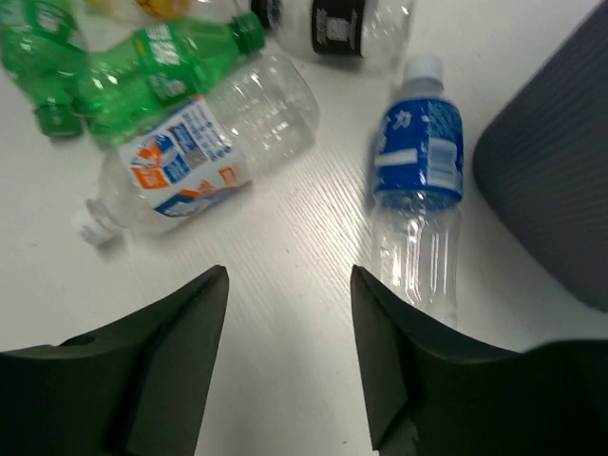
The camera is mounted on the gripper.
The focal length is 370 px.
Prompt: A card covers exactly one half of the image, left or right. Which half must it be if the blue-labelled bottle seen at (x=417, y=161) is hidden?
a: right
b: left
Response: a

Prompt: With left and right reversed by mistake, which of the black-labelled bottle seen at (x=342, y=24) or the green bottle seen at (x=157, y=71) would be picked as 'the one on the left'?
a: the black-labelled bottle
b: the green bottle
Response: a

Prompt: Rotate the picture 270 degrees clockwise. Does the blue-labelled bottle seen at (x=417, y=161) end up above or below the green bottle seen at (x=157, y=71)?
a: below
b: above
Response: b

